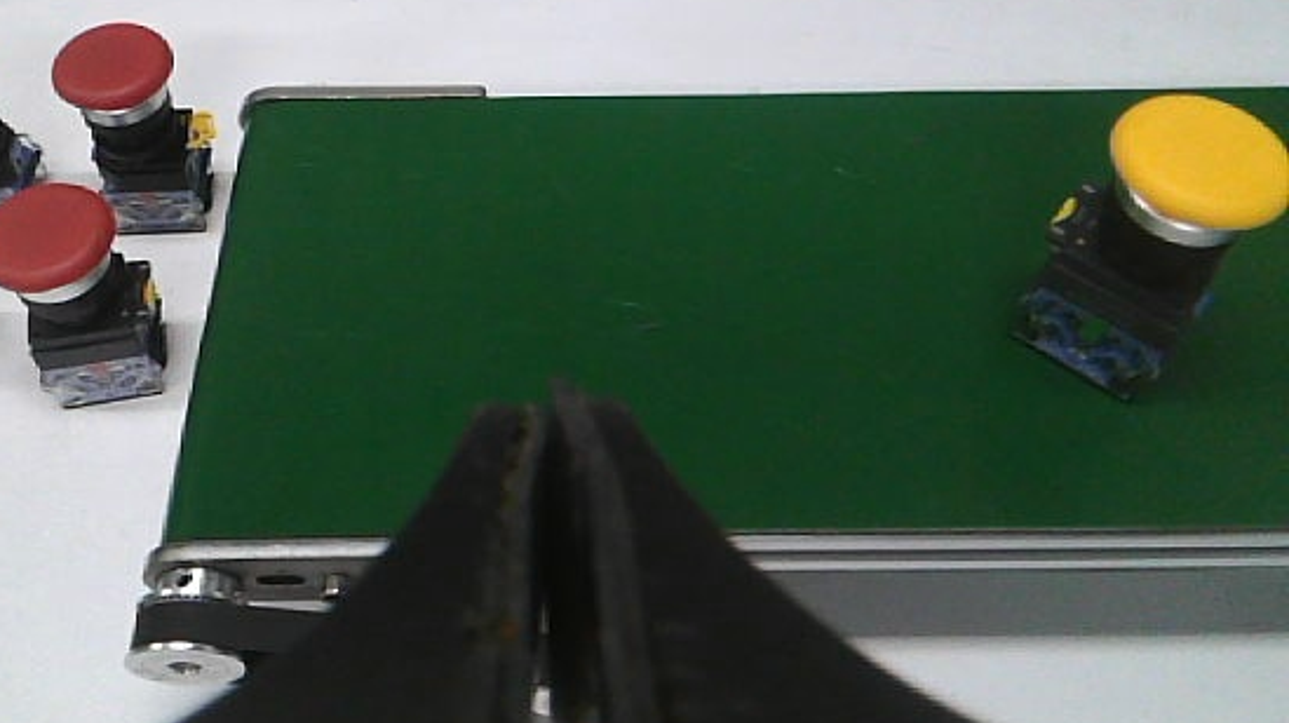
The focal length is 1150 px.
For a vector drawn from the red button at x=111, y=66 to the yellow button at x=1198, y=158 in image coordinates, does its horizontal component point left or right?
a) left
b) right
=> b) right
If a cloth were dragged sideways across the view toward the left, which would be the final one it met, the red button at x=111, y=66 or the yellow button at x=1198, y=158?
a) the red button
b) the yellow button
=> a) the red button
